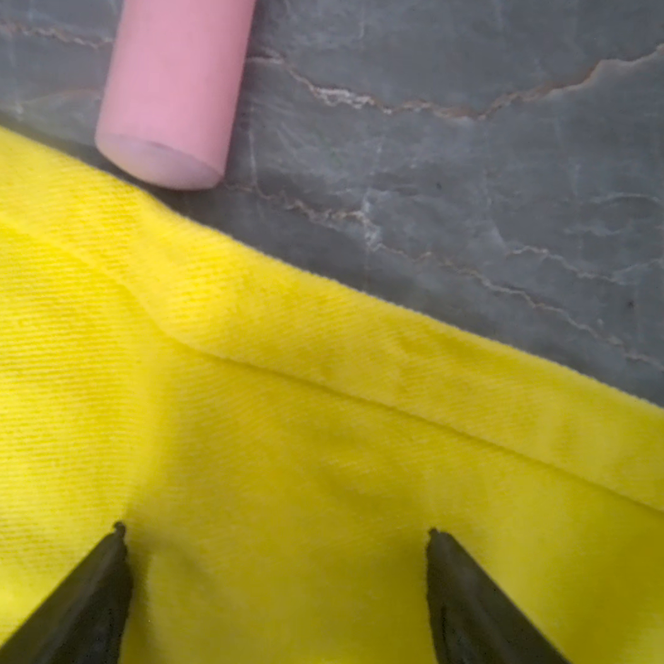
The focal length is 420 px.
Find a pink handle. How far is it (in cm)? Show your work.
Position in the image: (176, 70)
Edges: (113, 51), (243, 75)
Size in the image = sqrt((243 - 113)^2 + (75 - 51)^2) = 132 px
True size ≈ 2.6 cm
Distance = focal length * true size / size in the image = 420 * 2.6 / 132 = 8.3 cm
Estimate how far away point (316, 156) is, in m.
0.101
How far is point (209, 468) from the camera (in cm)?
9.4
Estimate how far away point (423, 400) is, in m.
0.098
